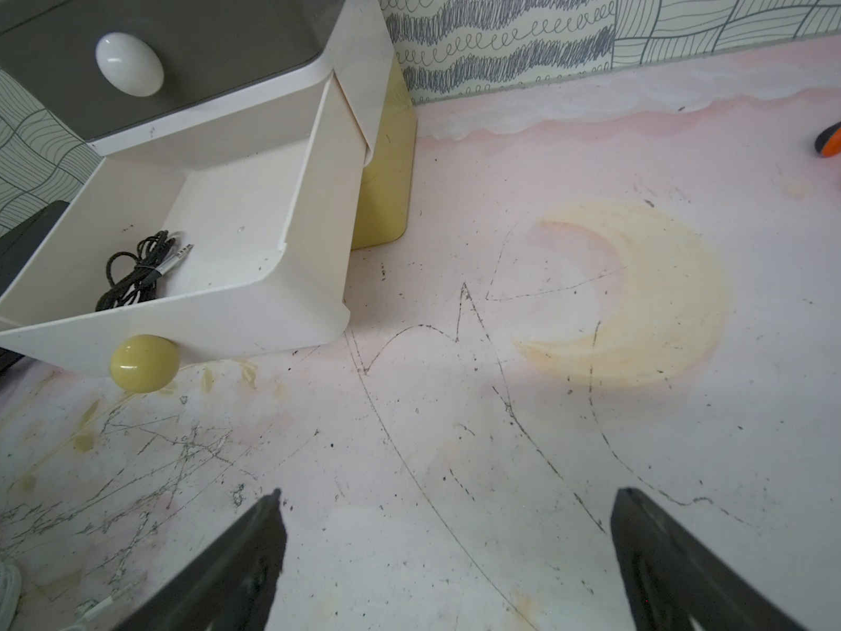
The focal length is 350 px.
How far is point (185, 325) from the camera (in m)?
0.177
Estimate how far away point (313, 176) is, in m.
0.190
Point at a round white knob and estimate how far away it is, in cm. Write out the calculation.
Location: (131, 67)
Opposite edges: (112, 83), (146, 45)
Size in the image = √((146 - 112)² + (83 - 45)²) = 51 px
Physical size ≈ 2.8 cm
Distance from the camera = focal length × physical size / size in the image = 350 × 2.8 / 51 = 19.2 cm
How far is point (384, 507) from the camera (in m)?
0.211
